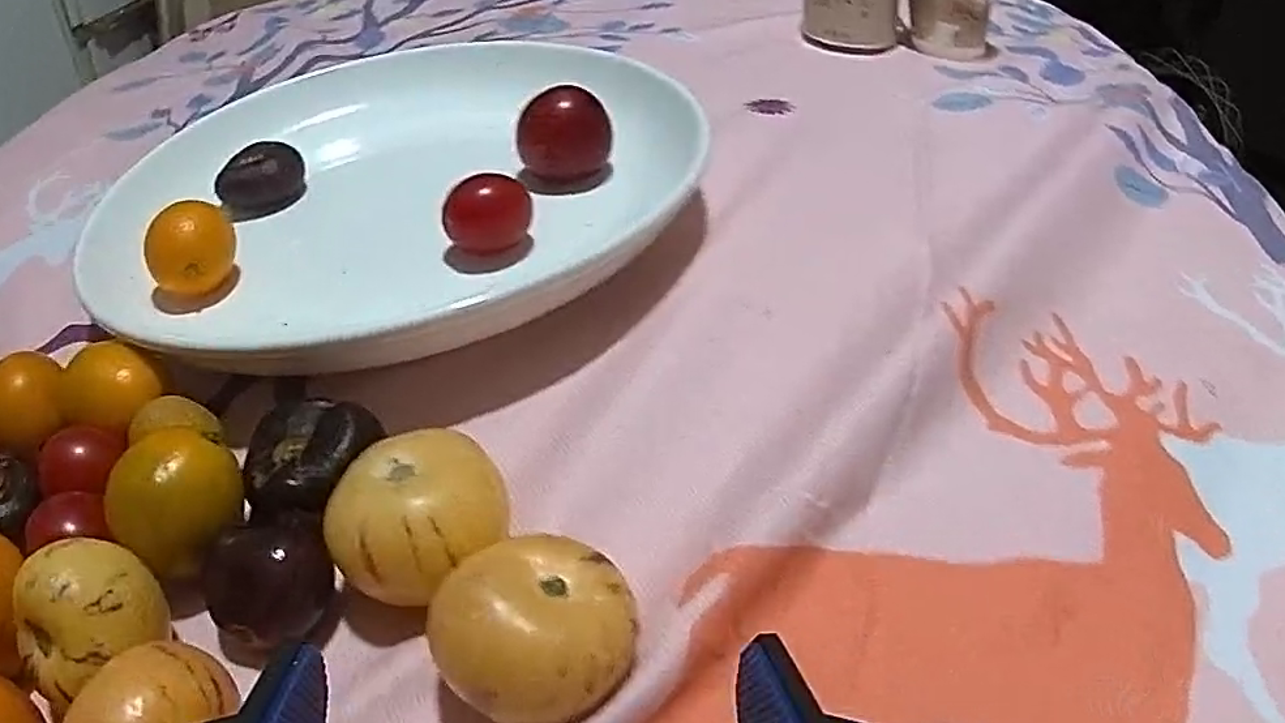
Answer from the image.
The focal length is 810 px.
Weighing the yellow fruit located at (171,495) against the red tomato located at (489,206) for camera distance, the nearer is the yellow fruit.
The span of the red tomato located at (489,206) from edge to edge is 30 millimetres.
The estimated distance from the white plate located at (345,277) to the red tomato located at (489,206) is 61 millimetres.
